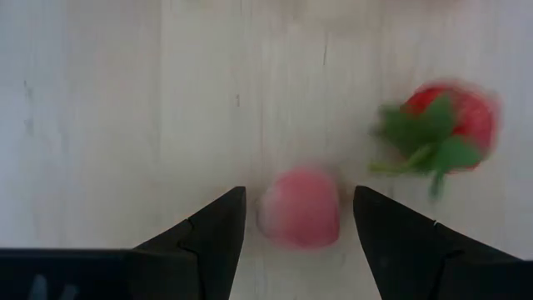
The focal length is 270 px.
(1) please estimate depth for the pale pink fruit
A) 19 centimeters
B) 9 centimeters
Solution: B
